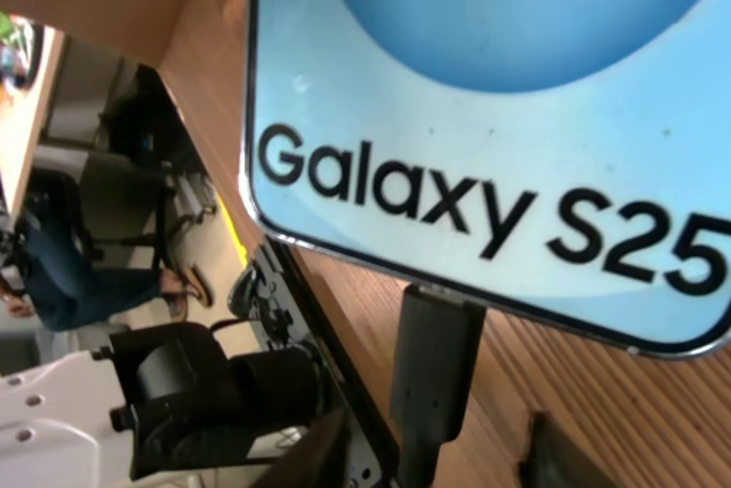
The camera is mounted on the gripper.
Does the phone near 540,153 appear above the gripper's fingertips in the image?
yes
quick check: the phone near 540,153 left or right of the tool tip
right
